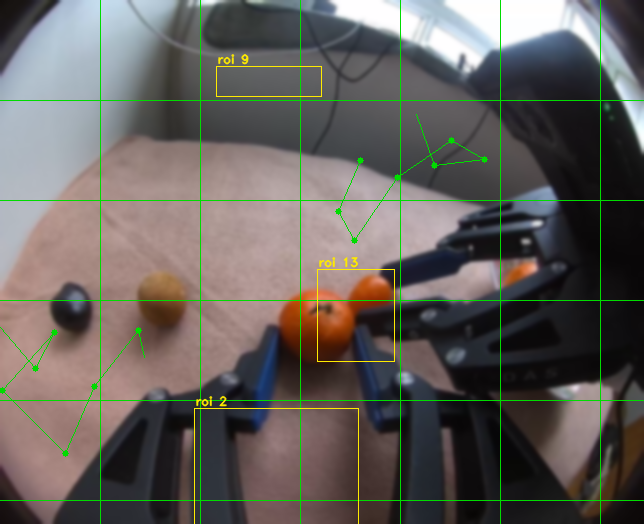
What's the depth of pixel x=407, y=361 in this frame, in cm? 13.3
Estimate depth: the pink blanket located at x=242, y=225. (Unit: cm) 16.6
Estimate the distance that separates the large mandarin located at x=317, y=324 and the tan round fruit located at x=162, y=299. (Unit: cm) 7.4
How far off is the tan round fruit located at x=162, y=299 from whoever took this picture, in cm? 9.9
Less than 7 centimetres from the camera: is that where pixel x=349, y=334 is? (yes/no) No.
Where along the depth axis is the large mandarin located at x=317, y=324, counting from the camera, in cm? 10.6
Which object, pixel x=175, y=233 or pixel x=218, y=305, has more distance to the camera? pixel x=175, y=233
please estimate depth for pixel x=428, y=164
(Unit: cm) 40.7
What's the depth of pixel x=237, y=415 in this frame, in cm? 6.3
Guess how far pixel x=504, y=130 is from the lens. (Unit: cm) 34.2
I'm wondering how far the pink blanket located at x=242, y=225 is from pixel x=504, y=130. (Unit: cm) 54.0
